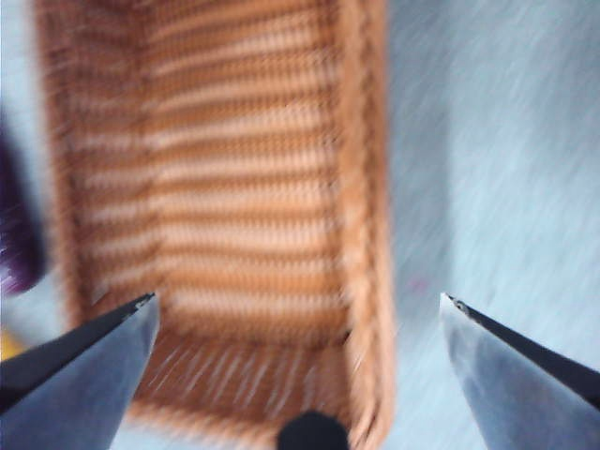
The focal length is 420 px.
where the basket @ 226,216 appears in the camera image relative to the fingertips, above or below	above
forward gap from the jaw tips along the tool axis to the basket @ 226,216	0.132 metres
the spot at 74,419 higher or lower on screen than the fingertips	lower
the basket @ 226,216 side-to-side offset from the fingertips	left: 0.050 metres
